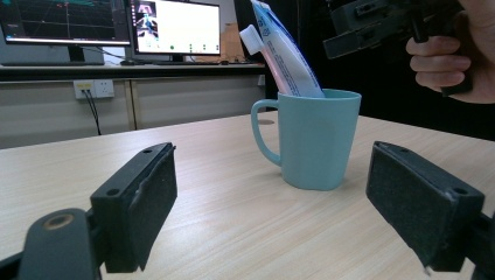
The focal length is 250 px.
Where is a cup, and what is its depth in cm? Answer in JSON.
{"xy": [316, 119], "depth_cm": 24.5}
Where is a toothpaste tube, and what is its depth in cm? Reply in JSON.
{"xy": [293, 72], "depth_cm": 26.5}
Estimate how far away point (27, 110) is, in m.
1.13
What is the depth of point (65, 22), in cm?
140.8
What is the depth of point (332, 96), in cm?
30.5
